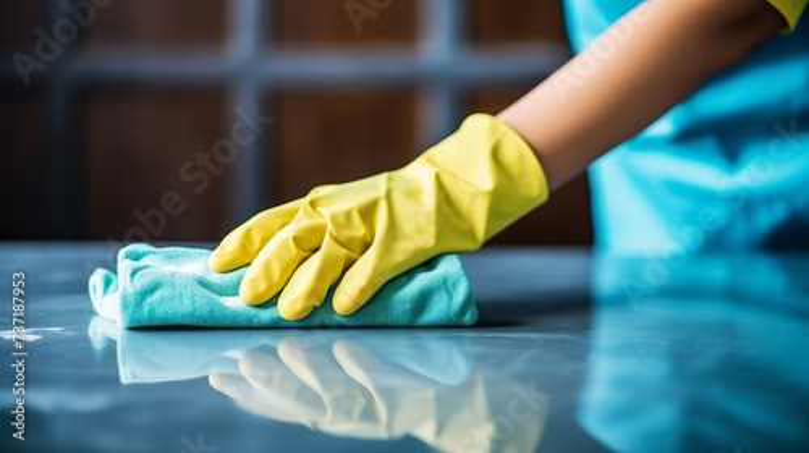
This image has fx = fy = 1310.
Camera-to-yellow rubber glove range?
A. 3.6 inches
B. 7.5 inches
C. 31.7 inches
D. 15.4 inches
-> C
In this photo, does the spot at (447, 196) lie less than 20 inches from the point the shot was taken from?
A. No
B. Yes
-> A
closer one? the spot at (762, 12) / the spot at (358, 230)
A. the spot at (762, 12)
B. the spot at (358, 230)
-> B
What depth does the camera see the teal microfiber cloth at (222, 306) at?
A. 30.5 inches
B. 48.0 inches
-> A
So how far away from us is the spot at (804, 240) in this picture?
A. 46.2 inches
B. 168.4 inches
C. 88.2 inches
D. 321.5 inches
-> A
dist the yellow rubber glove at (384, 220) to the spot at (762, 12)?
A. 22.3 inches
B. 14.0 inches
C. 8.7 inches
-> B
